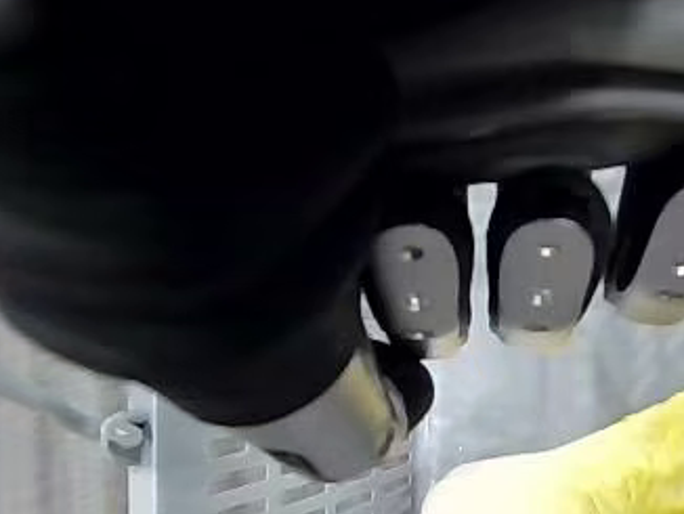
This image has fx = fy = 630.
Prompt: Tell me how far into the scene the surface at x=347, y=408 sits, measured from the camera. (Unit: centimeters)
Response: 9.4

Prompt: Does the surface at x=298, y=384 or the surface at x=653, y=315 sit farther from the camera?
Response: surface at x=653, y=315

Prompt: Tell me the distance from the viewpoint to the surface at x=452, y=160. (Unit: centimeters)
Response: 8.4

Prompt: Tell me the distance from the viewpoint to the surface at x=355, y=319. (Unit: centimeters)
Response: 8.5

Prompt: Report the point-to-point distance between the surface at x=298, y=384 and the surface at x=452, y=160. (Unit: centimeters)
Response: 3.5

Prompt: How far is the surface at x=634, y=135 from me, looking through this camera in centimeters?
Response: 7.8

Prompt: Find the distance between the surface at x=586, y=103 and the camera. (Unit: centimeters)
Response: 7.1

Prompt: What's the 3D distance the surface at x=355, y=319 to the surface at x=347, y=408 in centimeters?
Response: 1.7

